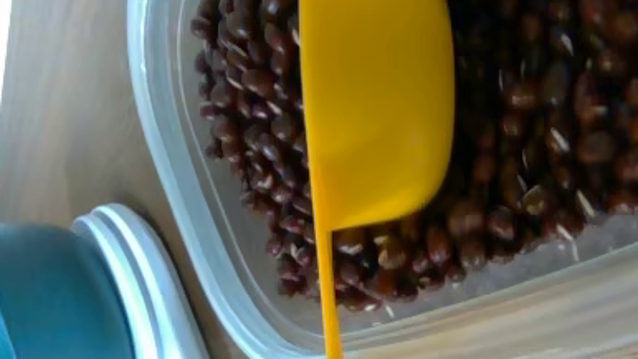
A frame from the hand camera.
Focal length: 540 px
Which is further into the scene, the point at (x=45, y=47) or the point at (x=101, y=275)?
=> The point at (x=45, y=47) is further.
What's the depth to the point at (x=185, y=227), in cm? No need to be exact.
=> That's 15cm.
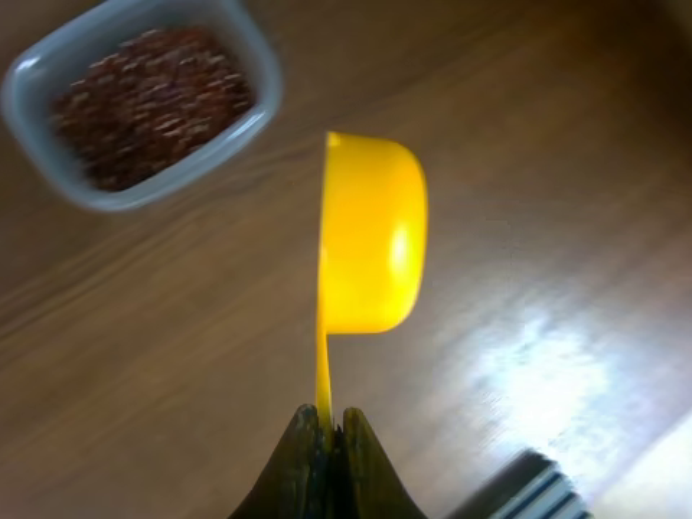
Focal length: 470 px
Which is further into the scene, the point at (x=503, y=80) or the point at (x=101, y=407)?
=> The point at (x=503, y=80) is further.
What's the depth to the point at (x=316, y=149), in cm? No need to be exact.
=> That's 39cm.
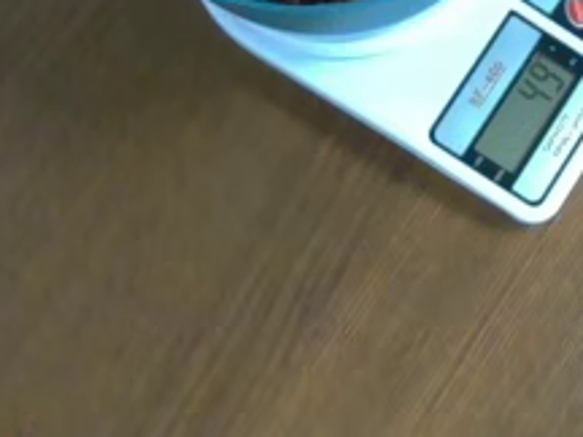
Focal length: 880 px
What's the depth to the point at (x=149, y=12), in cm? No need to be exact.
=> That's 43cm.
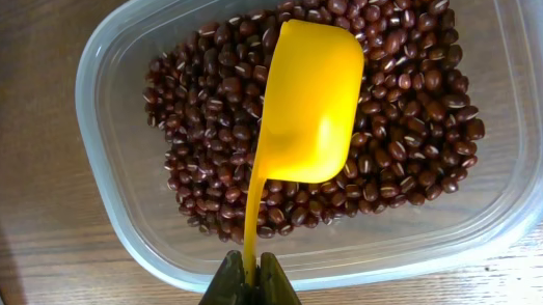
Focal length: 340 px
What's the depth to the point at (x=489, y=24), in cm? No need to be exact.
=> That's 16cm.
